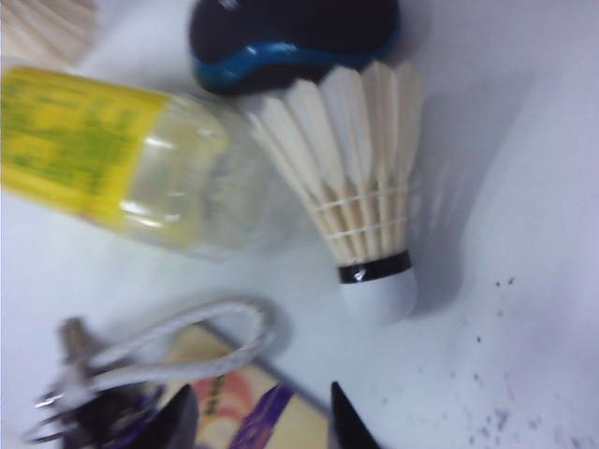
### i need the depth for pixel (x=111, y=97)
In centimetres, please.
About 15.5 centimetres from the camera.

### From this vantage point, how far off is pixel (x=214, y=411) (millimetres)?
The depth is 168 millimetres.

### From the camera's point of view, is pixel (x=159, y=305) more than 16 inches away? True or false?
false

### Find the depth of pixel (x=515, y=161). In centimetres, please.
Close to 16.5 centimetres.

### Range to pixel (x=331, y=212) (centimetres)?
Maybe 14.4 centimetres.

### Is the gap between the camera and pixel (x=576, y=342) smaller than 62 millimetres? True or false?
false

